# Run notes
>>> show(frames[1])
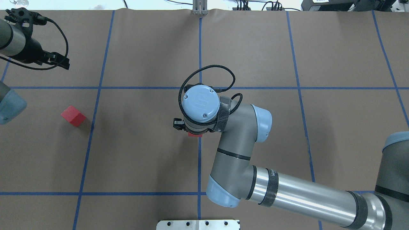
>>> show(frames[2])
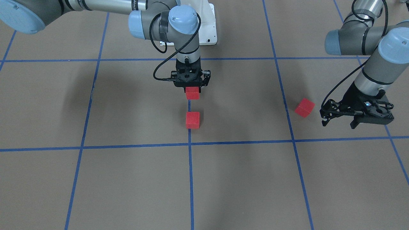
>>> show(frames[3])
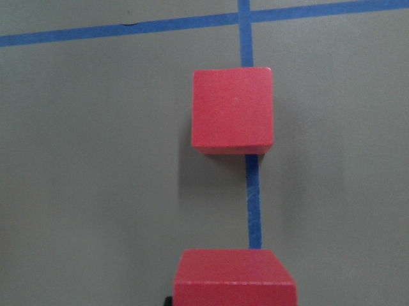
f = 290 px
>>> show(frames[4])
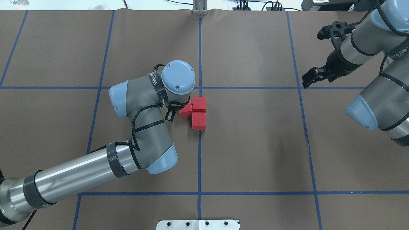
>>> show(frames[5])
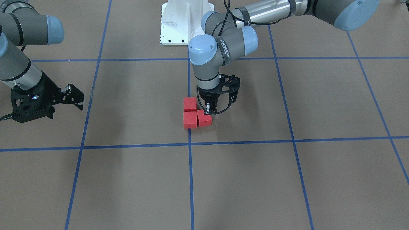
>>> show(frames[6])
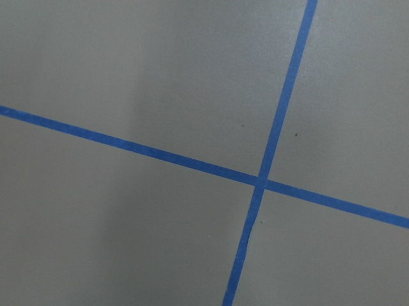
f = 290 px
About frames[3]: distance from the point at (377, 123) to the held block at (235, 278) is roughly 16.8 cm
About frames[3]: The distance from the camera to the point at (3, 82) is 25.8 cm.
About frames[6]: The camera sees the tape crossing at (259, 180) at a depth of 30.3 cm.
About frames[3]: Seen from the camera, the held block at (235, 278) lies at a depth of 12.8 cm.
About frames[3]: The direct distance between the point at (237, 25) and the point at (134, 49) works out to 8.9 cm.
